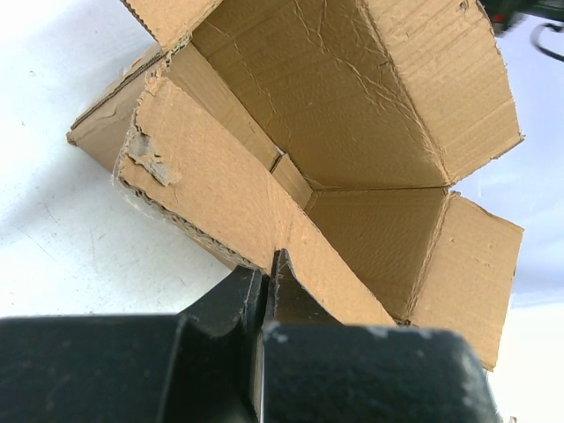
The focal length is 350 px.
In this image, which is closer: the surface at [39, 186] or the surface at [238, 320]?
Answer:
the surface at [238, 320]
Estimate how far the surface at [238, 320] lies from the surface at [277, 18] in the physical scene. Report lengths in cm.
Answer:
25.7 cm
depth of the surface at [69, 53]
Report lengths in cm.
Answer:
27.1 cm
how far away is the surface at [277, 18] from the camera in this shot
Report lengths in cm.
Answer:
26.5 cm
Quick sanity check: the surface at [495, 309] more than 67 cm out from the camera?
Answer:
no
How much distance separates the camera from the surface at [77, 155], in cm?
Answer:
26.9 cm
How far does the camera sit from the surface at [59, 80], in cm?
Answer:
26.5 cm
